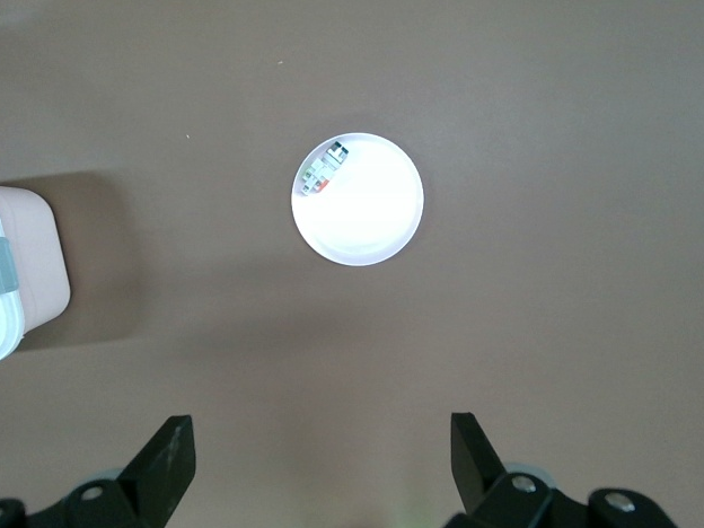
Operator: Would you say the pink plate located at (370, 221) lies more than 10 inches from where the camera is?
Robot: Yes
Operator: How far from the camera would you say point (216, 410) is?
Robot: It's roughly 26.9 inches from the lens.
Operator: What depth does the camera see point (632, 352) at?
Robot: The depth is 25.5 inches.
Operator: Using depth, how far is the pink plate located at (370, 221) from point (376, 341)?
Robot: Approximately 7.1 inches.
Operator: is point (676, 466) closer than 50 inches to the camera
Robot: Yes
